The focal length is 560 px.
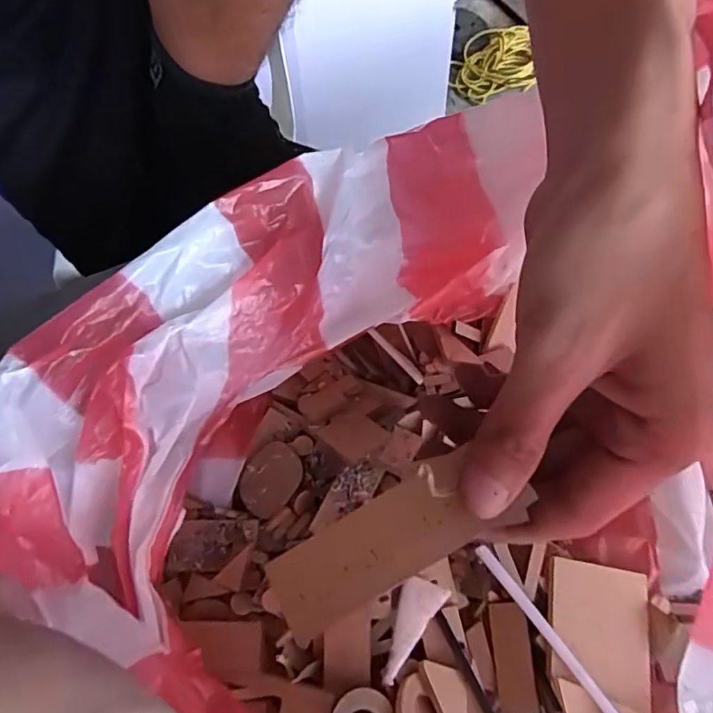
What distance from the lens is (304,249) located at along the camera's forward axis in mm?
228

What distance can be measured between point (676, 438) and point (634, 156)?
0.075m

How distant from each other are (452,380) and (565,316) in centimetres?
13.2

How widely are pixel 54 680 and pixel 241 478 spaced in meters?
0.180

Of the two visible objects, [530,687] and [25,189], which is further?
[25,189]

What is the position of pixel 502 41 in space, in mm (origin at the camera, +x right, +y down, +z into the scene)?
(436, -942, 1671)

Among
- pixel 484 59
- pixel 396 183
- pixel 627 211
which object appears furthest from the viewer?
pixel 484 59

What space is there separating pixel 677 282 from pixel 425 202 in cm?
11.7

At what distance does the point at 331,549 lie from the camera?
17.5cm

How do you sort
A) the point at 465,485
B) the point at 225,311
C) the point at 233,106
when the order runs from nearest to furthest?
the point at 465,485 → the point at 225,311 → the point at 233,106

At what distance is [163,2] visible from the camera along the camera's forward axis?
27.9 cm

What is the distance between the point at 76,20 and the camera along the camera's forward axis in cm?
34.5

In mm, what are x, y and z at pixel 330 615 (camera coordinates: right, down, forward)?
(-8, 78, 167)

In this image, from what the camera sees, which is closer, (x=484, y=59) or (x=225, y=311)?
(x=225, y=311)

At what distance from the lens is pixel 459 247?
237 millimetres

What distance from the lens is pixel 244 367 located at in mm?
216

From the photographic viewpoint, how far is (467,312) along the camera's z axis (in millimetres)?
298

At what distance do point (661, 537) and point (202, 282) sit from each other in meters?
0.229

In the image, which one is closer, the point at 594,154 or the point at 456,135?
the point at 594,154

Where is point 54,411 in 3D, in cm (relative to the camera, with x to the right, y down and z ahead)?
(-11.1, 2.0, 20.5)

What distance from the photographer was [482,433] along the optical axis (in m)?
0.170

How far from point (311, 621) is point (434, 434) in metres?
0.114

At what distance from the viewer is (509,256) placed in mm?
281
